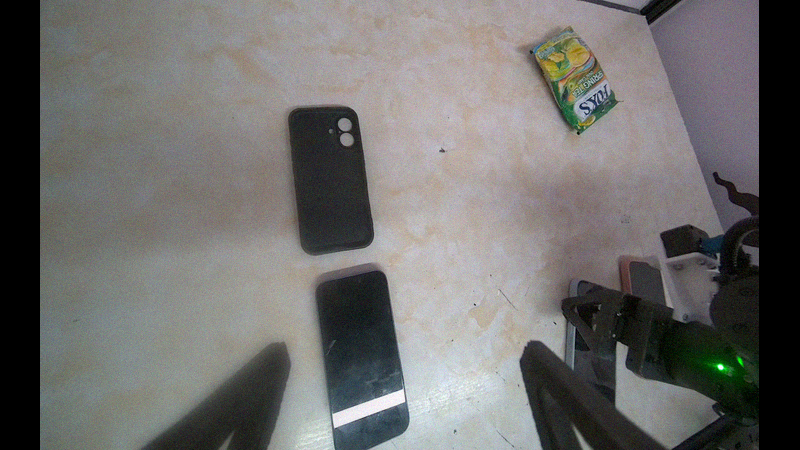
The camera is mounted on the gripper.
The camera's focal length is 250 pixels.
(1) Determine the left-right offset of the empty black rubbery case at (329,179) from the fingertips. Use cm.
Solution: Left: 7.7 cm
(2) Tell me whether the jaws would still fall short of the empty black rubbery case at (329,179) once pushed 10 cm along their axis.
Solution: Yes
